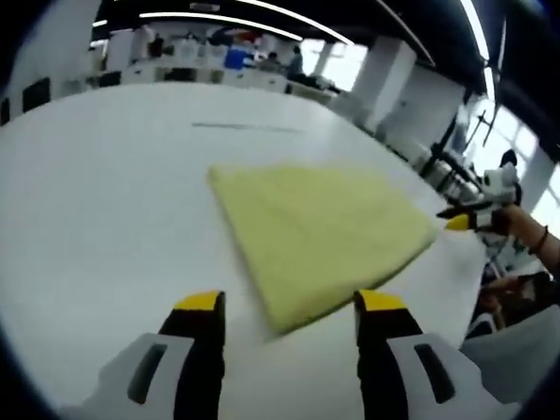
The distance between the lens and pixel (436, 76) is 256 centimeters.
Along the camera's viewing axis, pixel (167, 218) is 18 centimeters out.
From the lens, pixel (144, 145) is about 27 centimeters away.
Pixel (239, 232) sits 20 centimeters from the camera.
